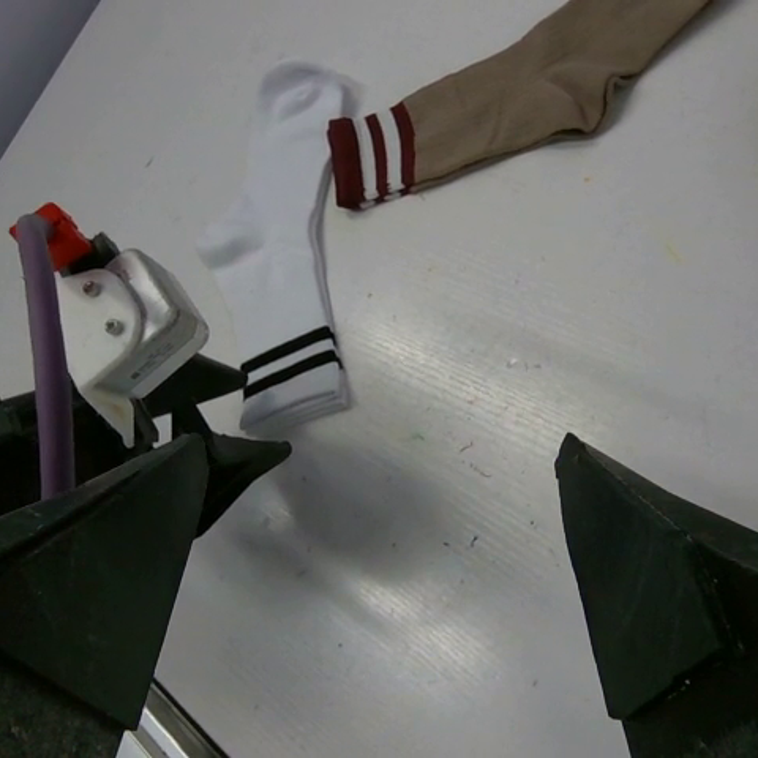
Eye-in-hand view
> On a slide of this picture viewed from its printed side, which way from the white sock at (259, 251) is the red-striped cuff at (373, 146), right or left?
right
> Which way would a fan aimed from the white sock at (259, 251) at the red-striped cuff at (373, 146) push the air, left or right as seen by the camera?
right
